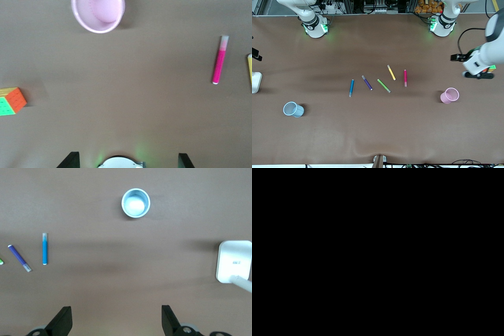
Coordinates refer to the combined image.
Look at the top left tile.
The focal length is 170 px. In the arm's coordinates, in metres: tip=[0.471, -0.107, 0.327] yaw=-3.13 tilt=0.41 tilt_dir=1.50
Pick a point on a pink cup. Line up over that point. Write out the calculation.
Pink cup: at (98, 11)
Going straight down, the gripper lands at: (139, 64)
Gap right in the picture ~ -0.092 m
Gap up in the picture ~ 0.129 m
Picture right, in the arm's axes = (cos(yaw), sin(yaw)) = (cos(-3.13), sin(-3.13)) = (-1.000, -0.012)
Picture up, in the arm's axes = (-sin(yaw), cos(yaw)) = (0.012, -1.000)
Move = gap right * picture right + gap up * picture up = -0.092 * (-1.000, -0.012) + 0.129 * (0.012, -1.000) = (0.094, -0.128) m
New position = tip + move = (0.471, -0.107) + (0.094, -0.128) = (0.565, -0.235) m
Distance to move = sqrt(0.094**2 + (-0.128)**2) = 0.159 m
Already lined up (within 0.02 m)? 0.159 >= 0.02, so no
